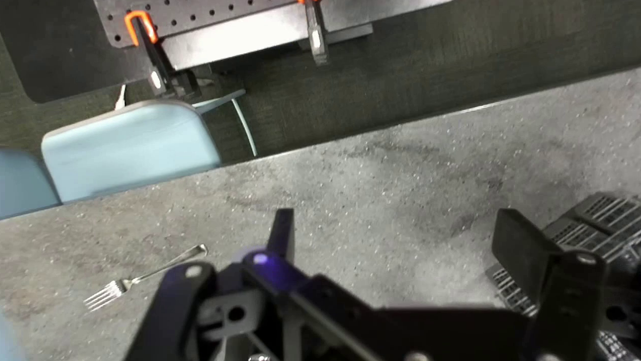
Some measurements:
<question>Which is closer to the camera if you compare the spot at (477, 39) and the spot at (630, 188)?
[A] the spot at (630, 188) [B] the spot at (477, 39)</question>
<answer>A</answer>
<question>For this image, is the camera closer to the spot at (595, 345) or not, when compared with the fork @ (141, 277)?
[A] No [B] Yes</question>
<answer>B</answer>
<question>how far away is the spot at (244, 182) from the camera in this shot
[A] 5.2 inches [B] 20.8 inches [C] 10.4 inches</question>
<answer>B</answer>
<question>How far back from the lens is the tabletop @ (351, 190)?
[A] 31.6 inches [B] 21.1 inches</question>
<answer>B</answer>
